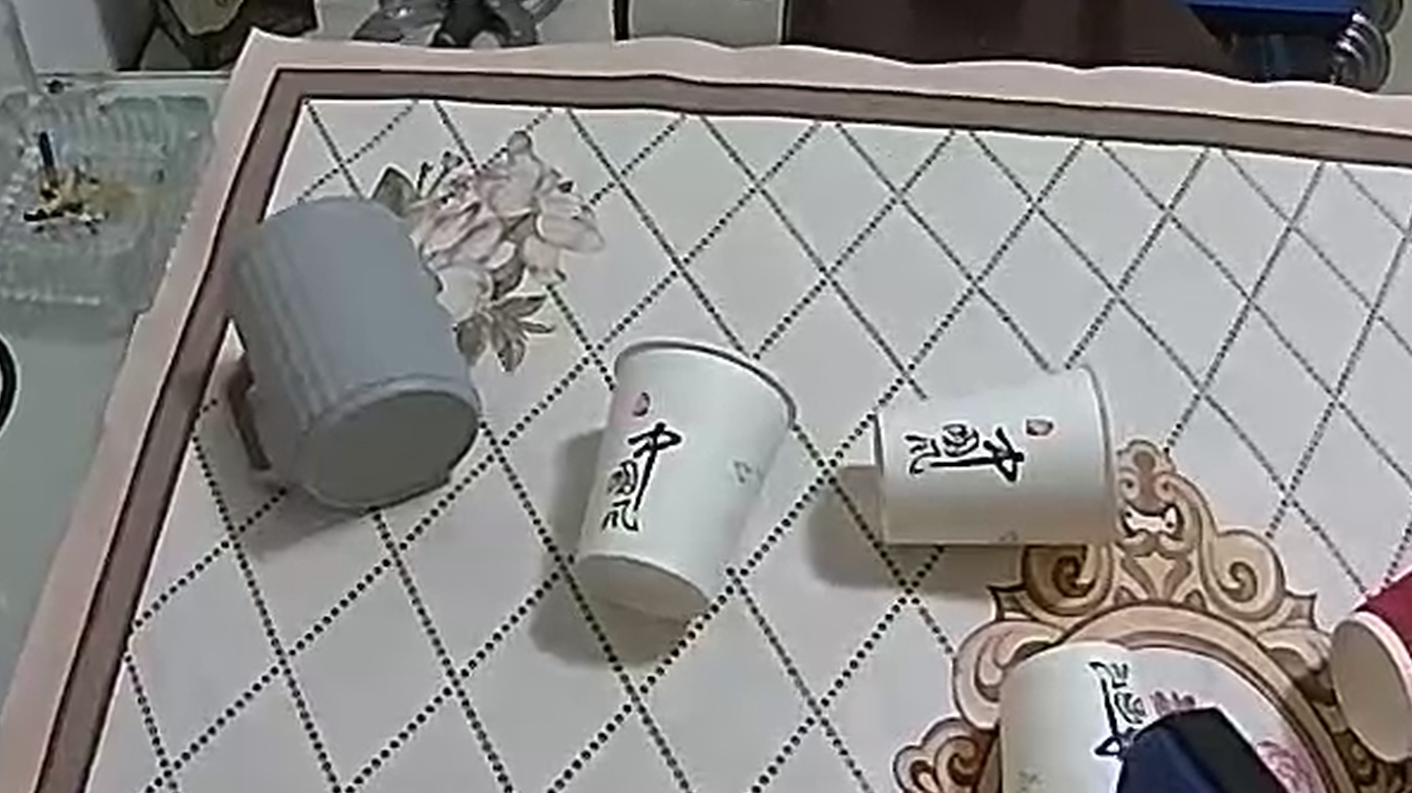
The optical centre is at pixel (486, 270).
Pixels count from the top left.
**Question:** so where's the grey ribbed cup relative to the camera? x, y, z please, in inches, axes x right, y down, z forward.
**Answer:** (-2.3, 1.0, 21.8)

